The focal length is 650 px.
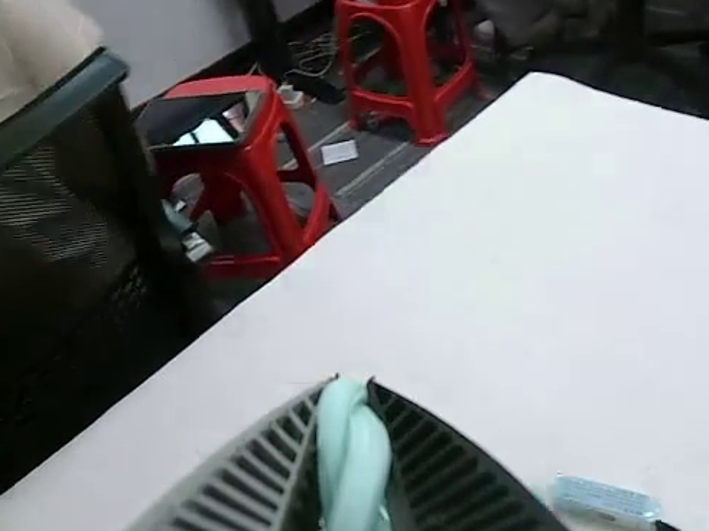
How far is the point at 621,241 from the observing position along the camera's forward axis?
1.600 ft

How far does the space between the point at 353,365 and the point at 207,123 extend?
88.0 cm

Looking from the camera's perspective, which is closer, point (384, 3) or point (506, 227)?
point (506, 227)

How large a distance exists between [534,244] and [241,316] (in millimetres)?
234

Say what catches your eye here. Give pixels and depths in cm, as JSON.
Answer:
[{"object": "teal pouch", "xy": [350, 491], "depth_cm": 10.7}]

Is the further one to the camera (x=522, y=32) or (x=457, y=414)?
(x=522, y=32)

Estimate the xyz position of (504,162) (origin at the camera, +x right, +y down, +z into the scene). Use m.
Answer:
(0.132, -0.091, 0.568)

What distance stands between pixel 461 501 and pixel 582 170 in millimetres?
499

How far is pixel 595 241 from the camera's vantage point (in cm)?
49.1

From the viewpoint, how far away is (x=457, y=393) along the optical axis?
42.5cm

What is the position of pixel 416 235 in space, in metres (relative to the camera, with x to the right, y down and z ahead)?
(0.050, -0.024, 0.526)

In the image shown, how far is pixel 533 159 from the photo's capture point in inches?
22.29

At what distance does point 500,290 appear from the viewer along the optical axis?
0.472 metres

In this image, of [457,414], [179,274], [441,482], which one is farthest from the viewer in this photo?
[179,274]

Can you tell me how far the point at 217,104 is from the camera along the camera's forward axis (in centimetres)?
125.1

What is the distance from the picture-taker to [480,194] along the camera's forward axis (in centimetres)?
54.5

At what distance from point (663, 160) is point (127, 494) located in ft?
1.575

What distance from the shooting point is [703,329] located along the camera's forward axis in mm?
428
